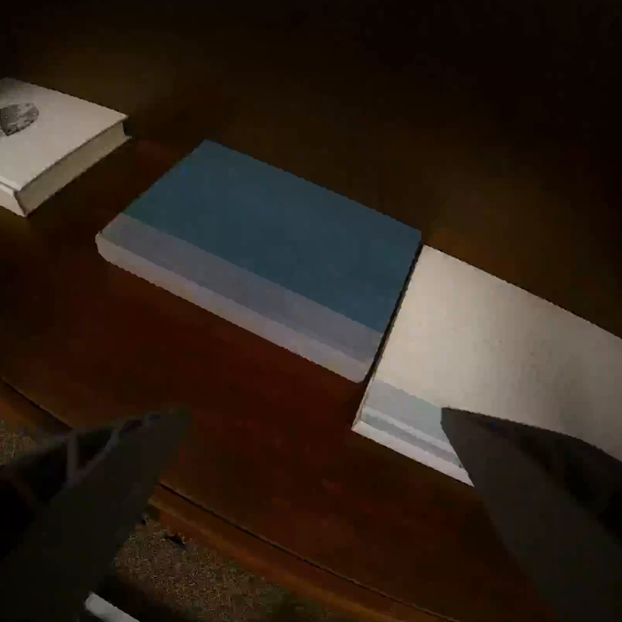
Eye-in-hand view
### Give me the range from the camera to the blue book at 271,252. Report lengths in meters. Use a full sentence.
The z-distance from the camera to the blue book at 271,252 is 0.310 m.

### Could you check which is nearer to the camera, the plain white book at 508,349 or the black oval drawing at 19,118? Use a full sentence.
Comparing how far the plain white book at 508,349 and the black oval drawing at 19,118 are from the camera, the nearer is the plain white book.

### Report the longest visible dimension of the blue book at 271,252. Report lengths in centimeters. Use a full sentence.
The longest side of the blue book at 271,252 is approximately 23.9 cm.

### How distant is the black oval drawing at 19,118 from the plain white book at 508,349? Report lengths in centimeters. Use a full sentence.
The vector from the plain white book at 508,349 to the black oval drawing at 19,118 has a length of 55.7 cm.

